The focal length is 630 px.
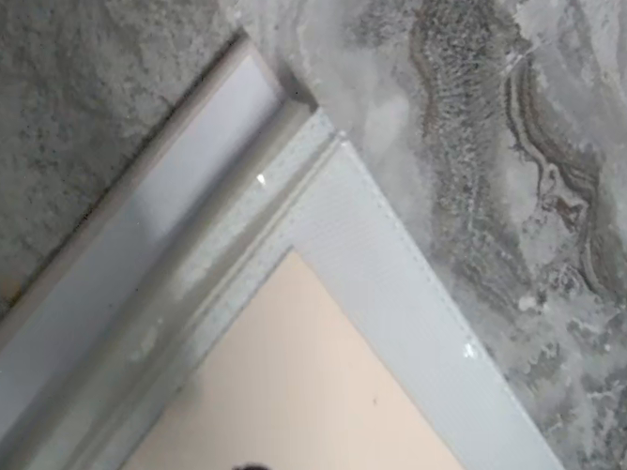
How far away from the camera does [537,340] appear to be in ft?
0.677

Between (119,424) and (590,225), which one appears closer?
(119,424)

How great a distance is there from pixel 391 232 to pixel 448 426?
4.5 cm

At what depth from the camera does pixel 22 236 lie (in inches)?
3.76

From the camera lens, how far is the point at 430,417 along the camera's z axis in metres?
0.156

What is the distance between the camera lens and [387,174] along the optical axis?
157 millimetres

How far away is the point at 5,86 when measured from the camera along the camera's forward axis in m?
0.090

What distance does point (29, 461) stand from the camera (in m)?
0.096

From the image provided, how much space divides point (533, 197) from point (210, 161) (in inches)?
4.28

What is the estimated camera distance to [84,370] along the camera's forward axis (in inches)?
4.04

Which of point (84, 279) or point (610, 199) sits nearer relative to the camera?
point (84, 279)

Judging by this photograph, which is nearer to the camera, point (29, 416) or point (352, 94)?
point (29, 416)

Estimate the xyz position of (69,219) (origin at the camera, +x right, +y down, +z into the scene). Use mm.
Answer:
(-40, -2, 101)

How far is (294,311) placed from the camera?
0.127 meters

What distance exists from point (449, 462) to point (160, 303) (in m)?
0.082

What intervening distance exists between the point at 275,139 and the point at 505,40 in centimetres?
8.4

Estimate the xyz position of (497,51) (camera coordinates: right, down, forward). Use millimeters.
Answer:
(43, -44, 179)

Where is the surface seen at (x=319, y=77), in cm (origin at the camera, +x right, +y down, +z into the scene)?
(0.1, -3.1, 13.8)

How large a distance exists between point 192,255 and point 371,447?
58 mm

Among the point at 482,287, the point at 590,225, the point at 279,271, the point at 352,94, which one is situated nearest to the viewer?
the point at 279,271

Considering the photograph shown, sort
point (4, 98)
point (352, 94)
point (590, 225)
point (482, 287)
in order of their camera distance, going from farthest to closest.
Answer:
point (590, 225)
point (482, 287)
point (352, 94)
point (4, 98)

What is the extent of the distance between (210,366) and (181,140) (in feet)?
0.125

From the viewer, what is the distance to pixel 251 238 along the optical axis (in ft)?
0.390
